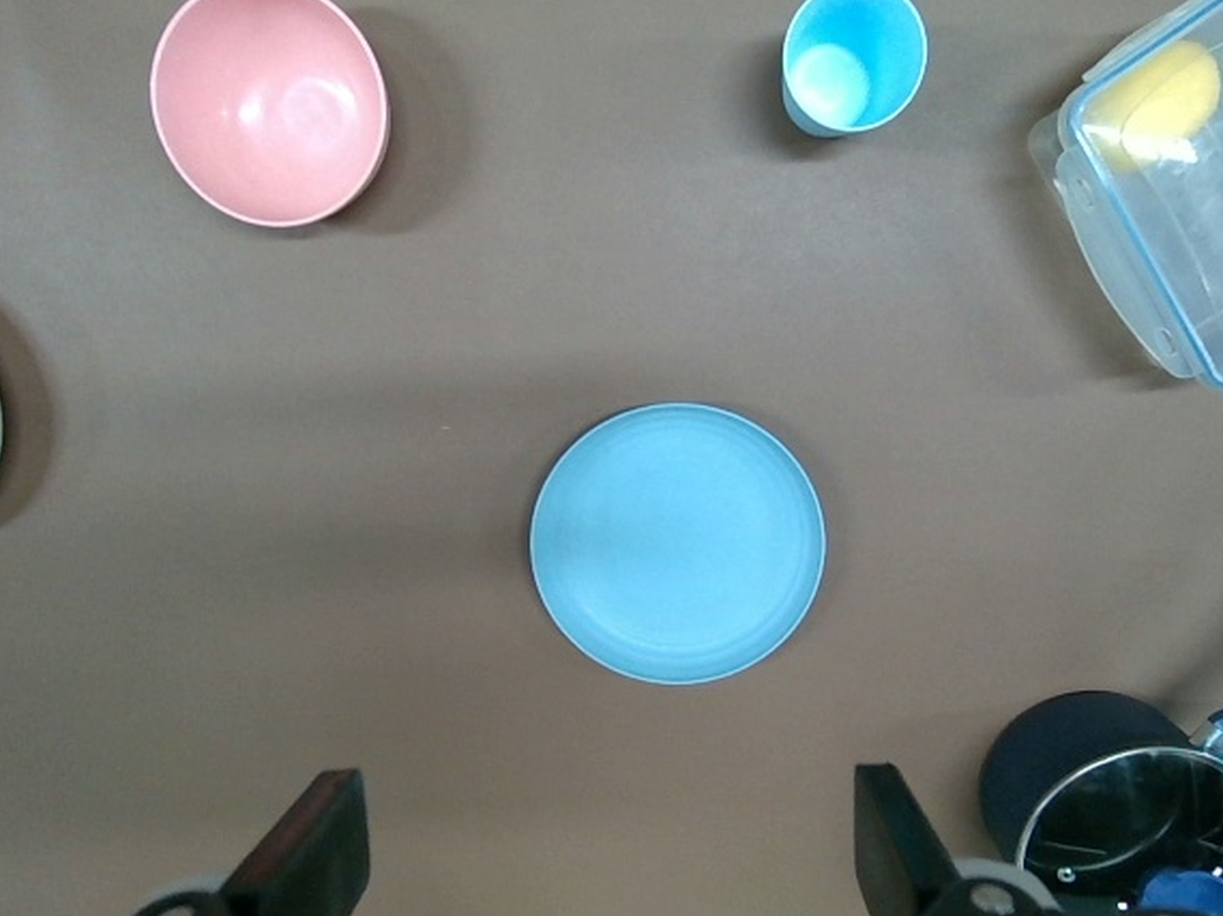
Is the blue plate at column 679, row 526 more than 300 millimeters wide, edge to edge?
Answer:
No.
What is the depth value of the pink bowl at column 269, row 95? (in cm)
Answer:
~51.1 centimeters.
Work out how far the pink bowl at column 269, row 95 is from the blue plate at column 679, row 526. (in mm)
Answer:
~381 millimeters.
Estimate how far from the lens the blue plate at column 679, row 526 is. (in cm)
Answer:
~58.6 centimeters.
